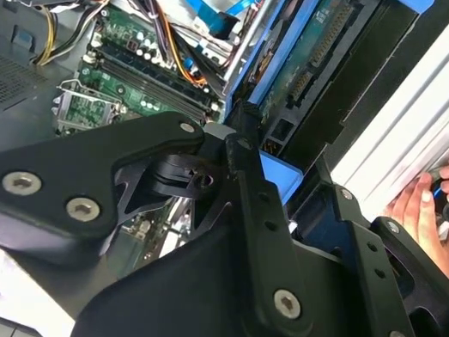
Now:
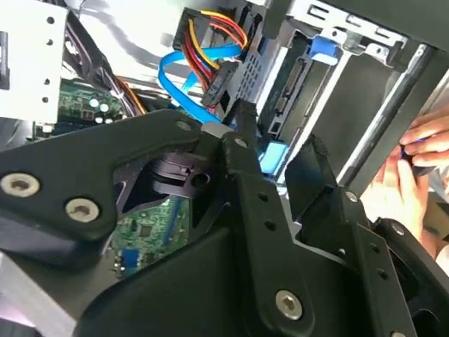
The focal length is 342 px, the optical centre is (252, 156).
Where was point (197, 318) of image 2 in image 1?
on the gripper
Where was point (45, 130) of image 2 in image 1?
[94, 46]
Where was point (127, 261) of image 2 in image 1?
hidden
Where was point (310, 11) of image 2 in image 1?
out of view
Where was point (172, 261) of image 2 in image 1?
on the gripper
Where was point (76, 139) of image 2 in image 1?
on the gripper
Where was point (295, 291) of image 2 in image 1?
on the gripper
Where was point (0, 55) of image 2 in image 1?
out of view
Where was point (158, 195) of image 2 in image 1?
on the gripper
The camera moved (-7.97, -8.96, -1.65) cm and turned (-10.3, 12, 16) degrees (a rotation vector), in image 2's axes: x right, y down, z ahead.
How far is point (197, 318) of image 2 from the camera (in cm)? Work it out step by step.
Match in image 1: it moves with the camera, so can't triangulate
Depth ≈ 6.0 cm
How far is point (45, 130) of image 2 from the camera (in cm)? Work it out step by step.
Match in image 1: (94, 46)
Lens distortion: small
With the camera's turn undone = (94, 46) rotated by (10.3, -12, -16) degrees = (-61, 23)
Shift in y = 23 - 130 = -107 px
Pixels from centre = 23 - 156 = -133 px
Depth = (focal length · move down - pixels from centre · move ahead) / shift = (342 · (-8.96) - (-133) · (-1.65)) / (-107) = (-3064.32 - 219.45) / (-107) = -3283.77 / (-107) = 30.7 cm
